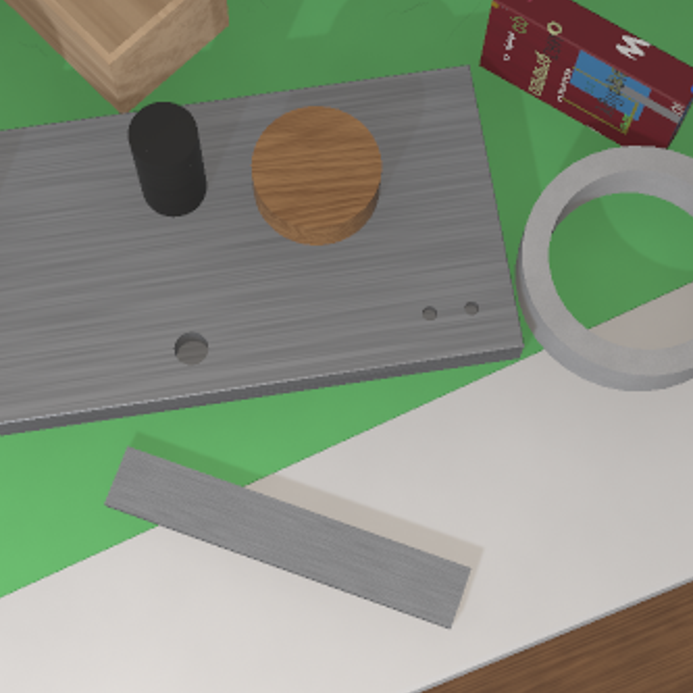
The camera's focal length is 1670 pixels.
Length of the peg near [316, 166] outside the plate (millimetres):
20
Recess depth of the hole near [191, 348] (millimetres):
12
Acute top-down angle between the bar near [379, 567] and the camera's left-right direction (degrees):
20
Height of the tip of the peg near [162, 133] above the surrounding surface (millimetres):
52
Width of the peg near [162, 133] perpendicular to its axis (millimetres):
26
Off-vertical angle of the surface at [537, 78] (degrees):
0
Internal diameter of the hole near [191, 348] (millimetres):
14
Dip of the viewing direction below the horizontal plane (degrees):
73
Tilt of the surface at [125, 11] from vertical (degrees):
90
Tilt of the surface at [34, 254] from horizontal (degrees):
0
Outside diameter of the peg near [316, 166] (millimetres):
52
